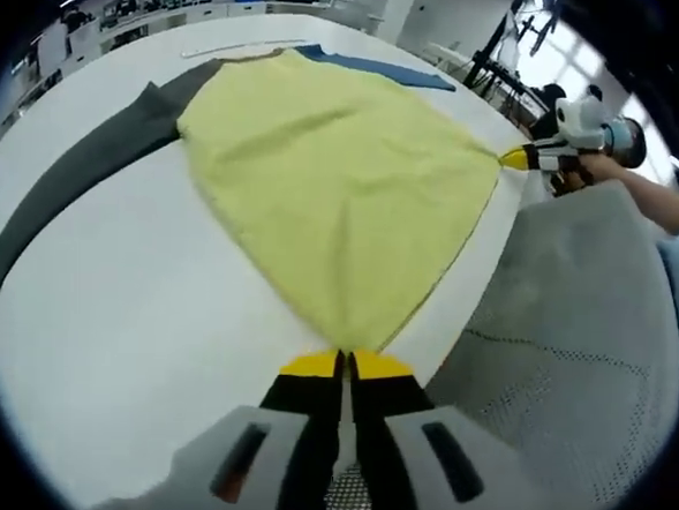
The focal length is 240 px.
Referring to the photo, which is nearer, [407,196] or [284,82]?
[407,196]

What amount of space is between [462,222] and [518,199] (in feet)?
0.534

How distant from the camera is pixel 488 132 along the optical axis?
376 mm

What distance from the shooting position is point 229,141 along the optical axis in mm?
170

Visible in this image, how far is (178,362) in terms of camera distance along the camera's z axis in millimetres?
99

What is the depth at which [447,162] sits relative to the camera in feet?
0.820

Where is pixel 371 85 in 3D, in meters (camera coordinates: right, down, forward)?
(0.049, -0.258, 0.304)

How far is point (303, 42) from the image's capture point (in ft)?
1.307

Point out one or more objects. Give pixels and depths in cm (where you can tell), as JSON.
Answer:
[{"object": "blue sleeve", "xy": [385, 69], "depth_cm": 38.7}, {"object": "dark grey sleeve", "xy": [83, 175]}, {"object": "white counter", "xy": [136, 313]}, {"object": "garment", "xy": [332, 175], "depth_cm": 18.6}]

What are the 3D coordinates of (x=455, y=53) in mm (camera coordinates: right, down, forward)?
(1085, -1871, 1469)

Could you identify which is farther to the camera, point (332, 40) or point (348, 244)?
point (332, 40)

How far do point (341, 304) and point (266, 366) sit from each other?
0.056m

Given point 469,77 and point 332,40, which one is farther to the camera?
point 469,77

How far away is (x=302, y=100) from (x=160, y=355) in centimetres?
26.8

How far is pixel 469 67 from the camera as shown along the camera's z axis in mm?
1315

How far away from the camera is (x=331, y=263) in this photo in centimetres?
15.1

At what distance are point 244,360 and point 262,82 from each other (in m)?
0.302

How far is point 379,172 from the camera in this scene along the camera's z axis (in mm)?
204
